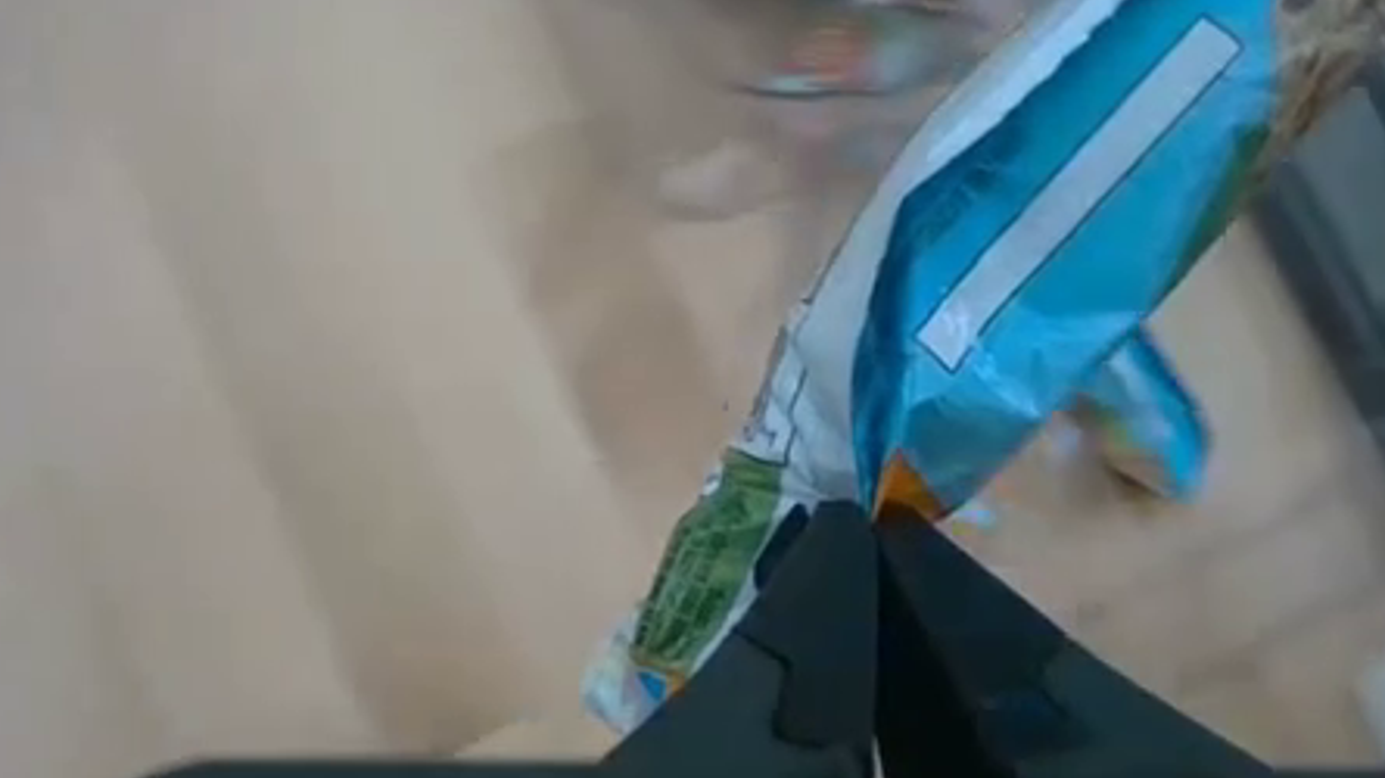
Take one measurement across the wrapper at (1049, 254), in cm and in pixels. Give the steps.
Real span ≈ 3.1 cm
Edges: (916, 137), (1139, 332)
Span in the image = √((1139 - 916)² + (332 - 137)²) = 296 px
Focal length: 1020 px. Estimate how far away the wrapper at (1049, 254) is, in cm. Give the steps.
Depth = focal length · real span / span in the image = 1020 · 3.1 / 296 = 10.7 cm
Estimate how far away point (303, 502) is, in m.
0.293
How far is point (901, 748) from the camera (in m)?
0.087
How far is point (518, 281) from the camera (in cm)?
32.5
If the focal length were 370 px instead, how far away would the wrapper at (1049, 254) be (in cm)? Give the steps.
Depth = focal length · real span / span in the image = 370 · 3.1 / 296 = 3.9 cm
